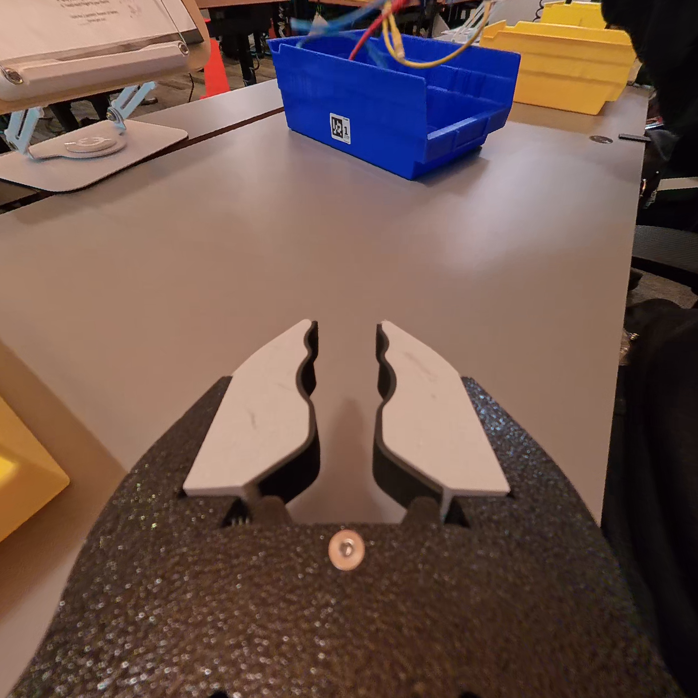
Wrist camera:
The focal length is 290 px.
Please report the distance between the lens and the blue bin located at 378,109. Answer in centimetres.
around 35.3 centimetres
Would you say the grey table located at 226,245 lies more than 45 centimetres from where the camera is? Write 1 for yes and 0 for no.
0
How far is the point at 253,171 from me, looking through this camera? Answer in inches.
around 15.5 inches
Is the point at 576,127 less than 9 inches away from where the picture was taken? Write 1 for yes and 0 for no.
0
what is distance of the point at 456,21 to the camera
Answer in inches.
around 144.0 inches
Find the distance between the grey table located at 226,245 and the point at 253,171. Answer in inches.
around 6.7 inches
